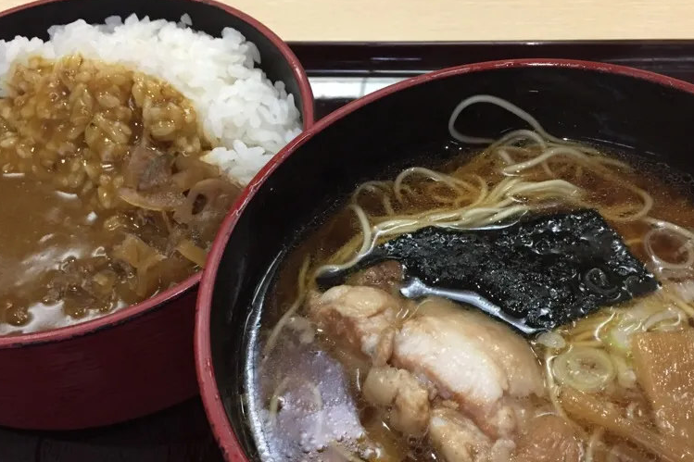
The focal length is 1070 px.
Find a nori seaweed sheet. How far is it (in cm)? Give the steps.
Pixel: (522, 268)
Endpoints: (324, 274), (655, 280)
Size in the image = √((655 - 324)² + (280 - 274)²) = 331 px
Physical size ≈ 9.1 cm
Distance from the camera = focal length × physical size / size in the image = 1070 × 9.1 / 331 = 29.4 cm
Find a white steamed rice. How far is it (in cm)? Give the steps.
Pixel: (186, 68)
Endpoints: (0, 43), (297, 118)
Size in the image = √((297 - 0)² + (118 - 43)²) = 306 px
Physical size ≈ 10.3 cm
Distance from the camera = focal length × physical size / size in the image = 1070 × 10.3 / 306 = 36.0 cm
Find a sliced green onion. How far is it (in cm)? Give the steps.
Pixel: (584, 368)
Endpoints: (552, 366), (614, 371)
Size in the image = √((614 - 552)² + (371 - 366)²) = 62 px
Physical size ≈ 1.6 cm
Distance from the camera = focal length × physical size / size in the image = 1070 × 1.6 / 62 = 27.6 cm
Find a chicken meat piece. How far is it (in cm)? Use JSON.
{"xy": [460, 394], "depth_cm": 25.9}
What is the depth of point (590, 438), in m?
0.261
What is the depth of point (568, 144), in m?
0.321
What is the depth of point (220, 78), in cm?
36.2
